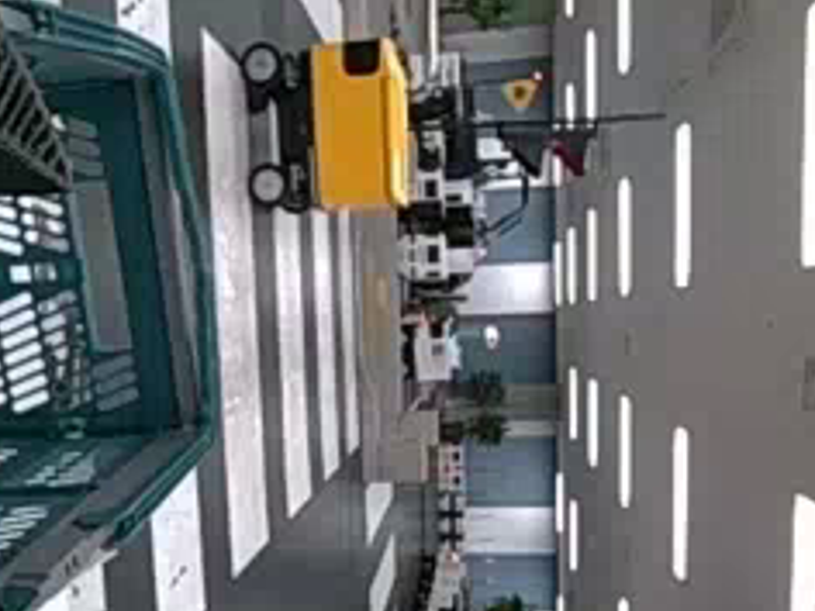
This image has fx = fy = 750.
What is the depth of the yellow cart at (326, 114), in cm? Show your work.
True size ~ 70.2 cm
Edge pixels: (324, 48), (329, 210)
Size in pixels = sqrt((329 - 324)**2 + (210 - 48)**2) = 162 px
Depth = focal length * true size / size in pixels = 750 * 70.2 / 162 = 325.0 cm
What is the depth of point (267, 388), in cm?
373.9
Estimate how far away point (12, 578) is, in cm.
26.4
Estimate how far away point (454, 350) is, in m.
9.433
